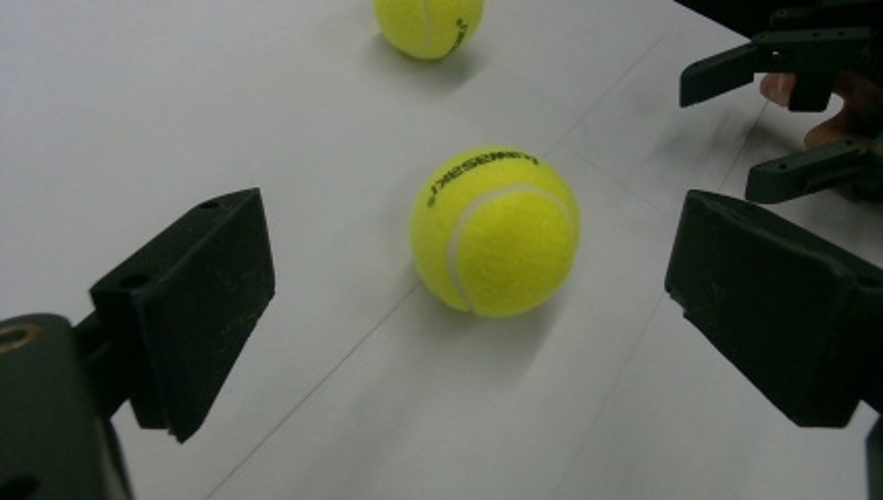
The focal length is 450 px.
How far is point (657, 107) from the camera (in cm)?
31.0
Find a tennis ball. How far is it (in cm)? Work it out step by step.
Pixel: (494, 215)
Endpoints: (494, 148), (494, 315)
Size in pixels = 315 − 148 = 167 px
Actual size ≈ 6.1 cm
Distance = focal length × actual size ÷ size in pixels = 450 × 6.1 ÷ 167 = 16.4 cm
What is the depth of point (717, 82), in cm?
26.1
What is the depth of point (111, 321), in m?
0.062
